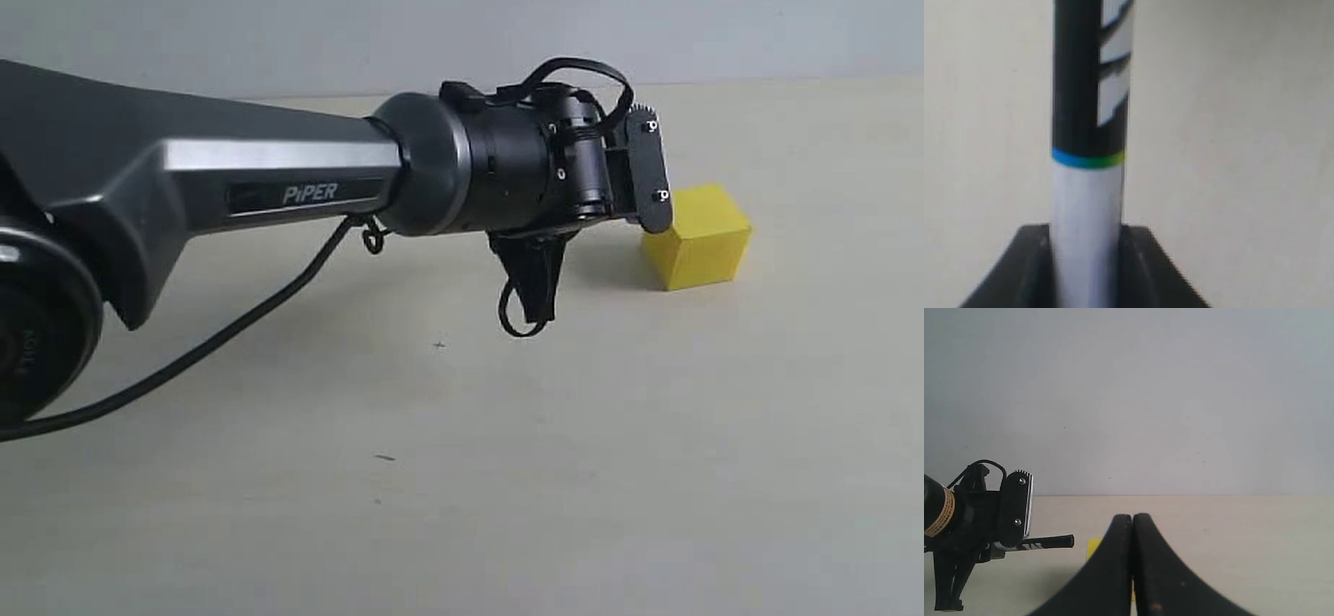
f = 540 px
The difference in camera distance, the spot at pixel column 1266, row 114 minus the spot at pixel column 1064, row 86, is 6.7 cm.
Of the spot at pixel column 1224, row 122 and the marker at pixel column 1088, row 48, the lower depth value goes to the marker at pixel column 1088, row 48.
From the viewpoint of this photo, the spot at pixel column 1111, row 252 is 10.0 cm away.
Of the spot at pixel column 1103, row 235 and the spot at pixel column 1206, row 64, the lower depth value goes to the spot at pixel column 1103, row 235.
From the marker at pixel column 1088, row 48 to the spot at pixel column 1266, row 114 it is 8.4 cm.
